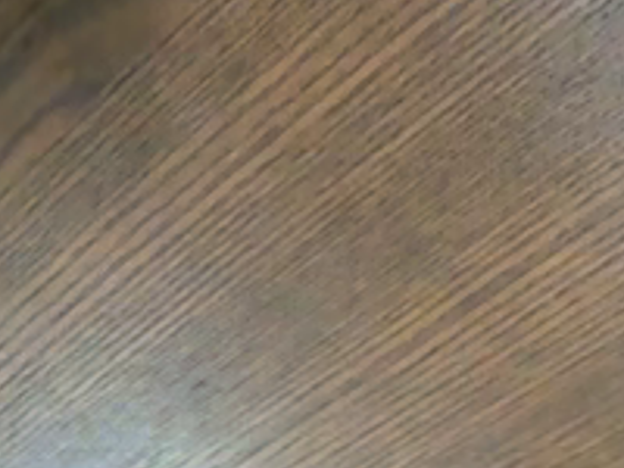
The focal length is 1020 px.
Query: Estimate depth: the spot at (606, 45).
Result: approximately 6.2 in
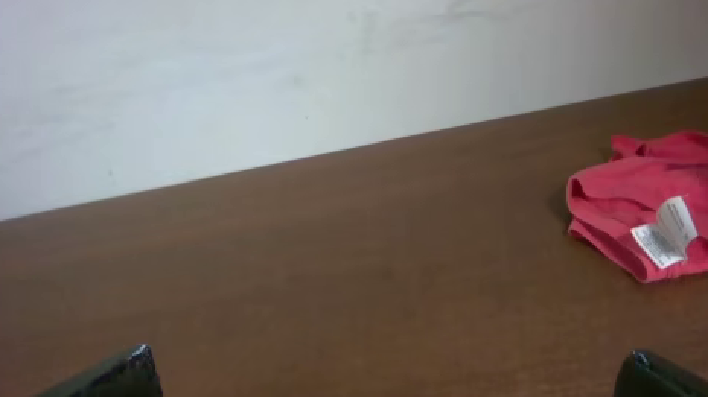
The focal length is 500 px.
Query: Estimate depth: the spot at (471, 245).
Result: approximately 15.9 in
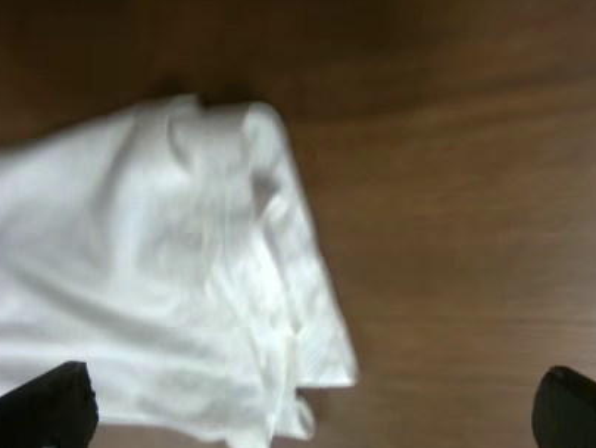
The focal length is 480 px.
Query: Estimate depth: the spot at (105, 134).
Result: approximately 8.6 in
